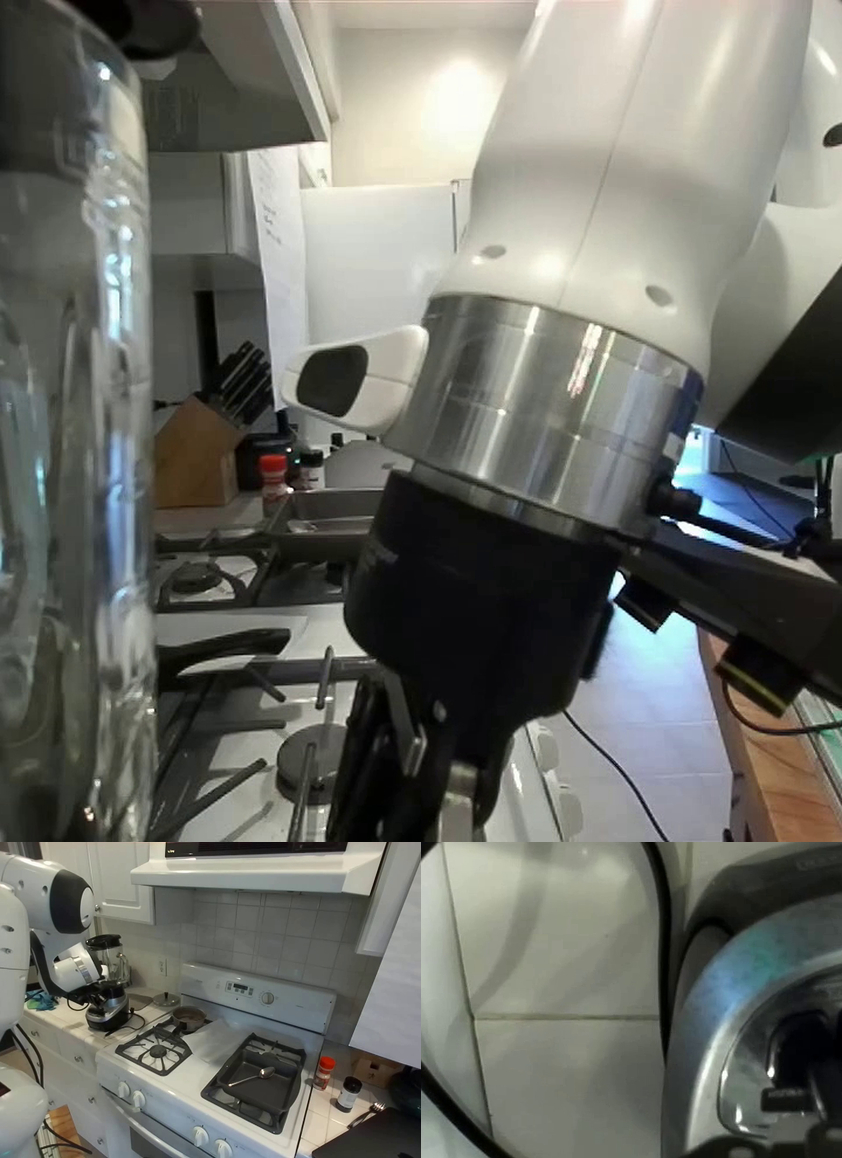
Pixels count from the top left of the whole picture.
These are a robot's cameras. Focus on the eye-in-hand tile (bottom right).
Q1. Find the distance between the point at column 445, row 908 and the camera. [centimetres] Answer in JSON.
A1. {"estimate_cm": 25.2}

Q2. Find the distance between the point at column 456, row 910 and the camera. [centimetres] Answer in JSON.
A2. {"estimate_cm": 25.2}

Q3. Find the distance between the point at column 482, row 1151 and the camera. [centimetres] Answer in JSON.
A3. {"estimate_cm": 34.6}

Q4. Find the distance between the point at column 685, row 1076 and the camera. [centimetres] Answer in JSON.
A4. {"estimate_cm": 19.2}

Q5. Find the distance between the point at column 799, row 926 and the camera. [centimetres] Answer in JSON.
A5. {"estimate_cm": 18.0}

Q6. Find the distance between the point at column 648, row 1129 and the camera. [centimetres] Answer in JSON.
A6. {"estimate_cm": 32.9}

